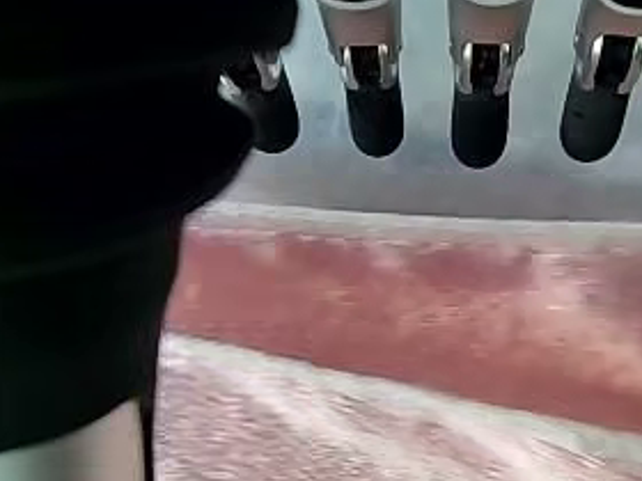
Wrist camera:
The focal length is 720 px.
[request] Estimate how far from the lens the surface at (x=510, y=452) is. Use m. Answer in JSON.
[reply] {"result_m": 0.214}
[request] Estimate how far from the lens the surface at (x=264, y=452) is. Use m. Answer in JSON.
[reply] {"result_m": 0.233}
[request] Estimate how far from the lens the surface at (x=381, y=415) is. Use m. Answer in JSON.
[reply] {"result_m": 0.229}
